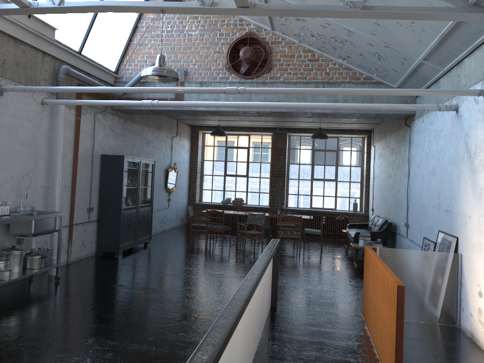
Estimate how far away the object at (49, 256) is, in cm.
863.8
